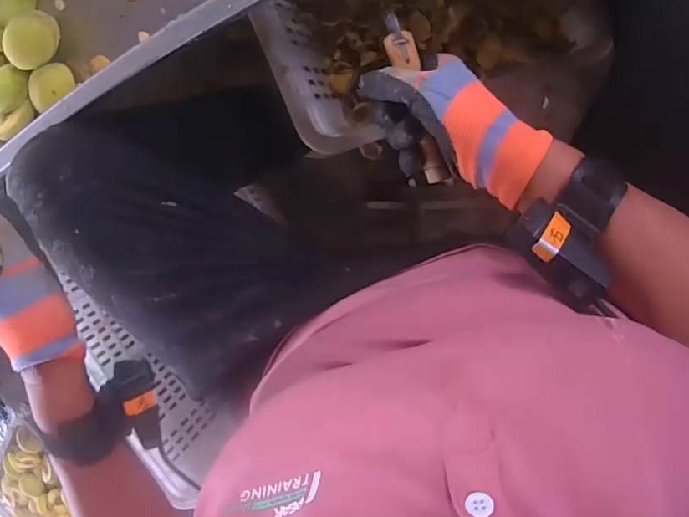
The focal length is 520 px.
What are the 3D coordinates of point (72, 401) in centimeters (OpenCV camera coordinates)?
(-18.7, 10.2, 31.4)

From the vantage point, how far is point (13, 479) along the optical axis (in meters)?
0.944

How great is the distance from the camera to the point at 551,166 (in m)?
0.311

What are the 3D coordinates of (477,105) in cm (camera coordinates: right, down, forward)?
(9.0, -10.0, 32.2)

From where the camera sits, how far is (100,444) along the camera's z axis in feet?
1.092

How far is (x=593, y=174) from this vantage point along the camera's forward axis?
295mm

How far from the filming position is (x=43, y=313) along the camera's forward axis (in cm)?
30.4

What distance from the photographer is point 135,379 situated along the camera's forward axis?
363 mm

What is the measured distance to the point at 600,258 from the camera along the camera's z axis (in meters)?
0.293

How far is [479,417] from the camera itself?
0.201 meters

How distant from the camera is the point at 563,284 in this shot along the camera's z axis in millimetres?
293
